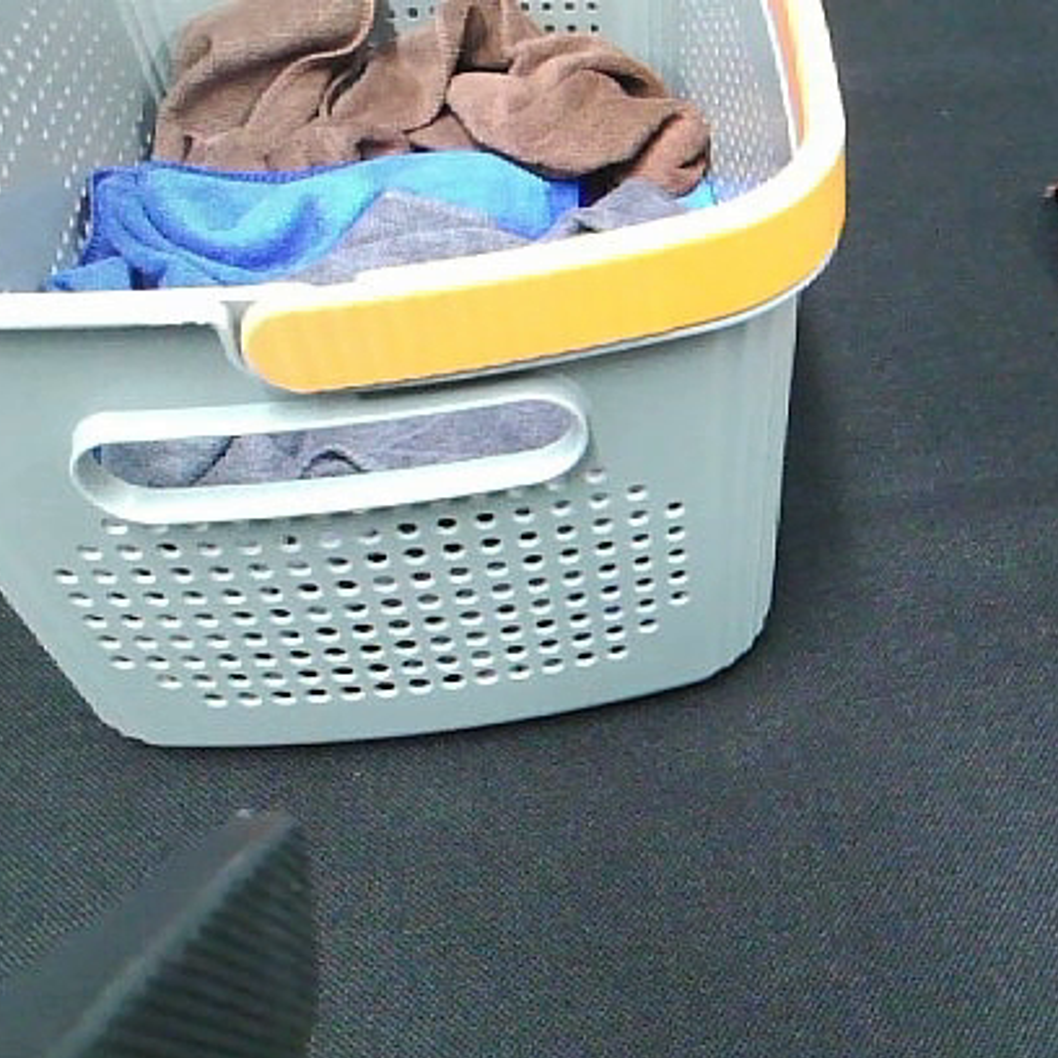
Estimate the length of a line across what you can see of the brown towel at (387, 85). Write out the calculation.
True size ~ 21.5 cm
Edges: (176, 74), (683, 102)
Size in pixels = sqrt((683 - 176)**2 + (102 - 74)**2) = 508 px
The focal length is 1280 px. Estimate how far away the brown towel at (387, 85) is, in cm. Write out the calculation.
Depth = focal length * true size / size in pixels = 1280 * 21.5 / 508 = 54.2 cm
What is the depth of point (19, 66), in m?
0.452
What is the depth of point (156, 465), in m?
0.353
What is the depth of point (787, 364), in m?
0.350
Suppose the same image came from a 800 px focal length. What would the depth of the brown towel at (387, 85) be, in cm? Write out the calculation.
Depth = focal length * true size / size in pixels = 800 * 21.5 / 508 = 33.9 cm
